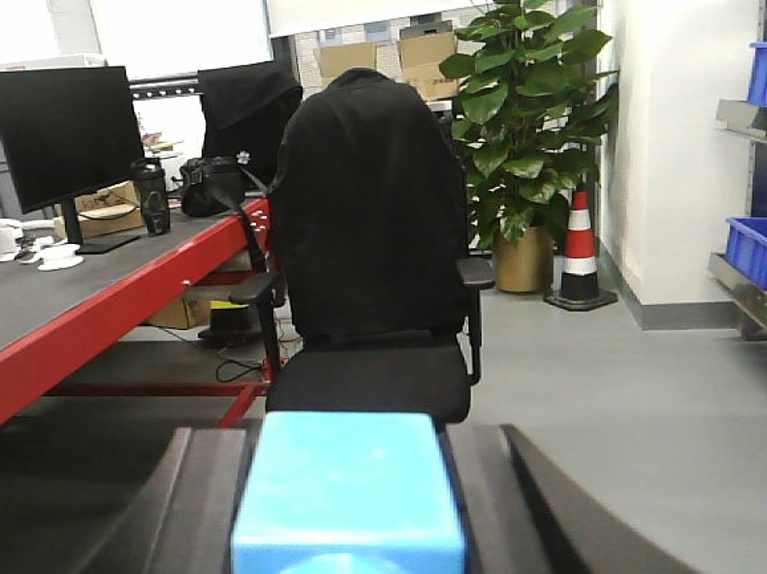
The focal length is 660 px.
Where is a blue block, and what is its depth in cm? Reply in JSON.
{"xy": [347, 540], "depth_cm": 7.8}
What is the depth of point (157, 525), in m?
0.086
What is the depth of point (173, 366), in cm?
277.4
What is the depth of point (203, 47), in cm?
341.5
